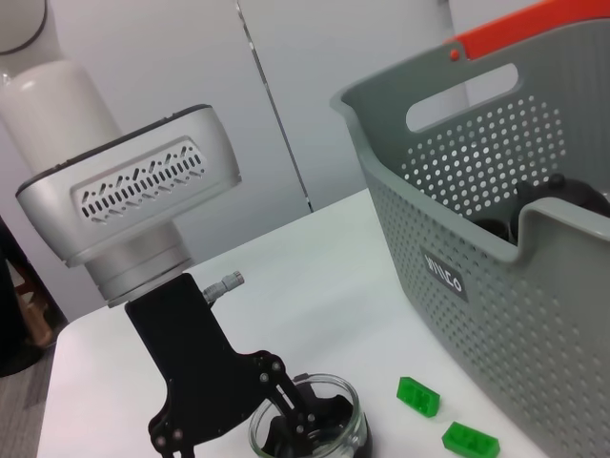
quick check: pixel (35, 420) or pixel (391, 18) closer to cam? -> Pixel (391, 18) is closer to the camera.
At what distance from the camera does pixel (538, 76) appear (m)? -> The depth is 0.536 metres.
Taking depth into account, what's the distance between pixel (332, 198) and pixel (587, 294) (m)? -> It comes to 0.629 metres.
Relative to the camera, is pixel (587, 294) farther off than pixel (171, 29)? (yes/no) -> no
Tell me how far into the scene pixel (437, 135) sits, measured from the camera. Report lengths in m. -> 0.530 metres from the camera.
At what distance from the camera does pixel (332, 198) appear (m)? -> I'd say 0.842 metres.
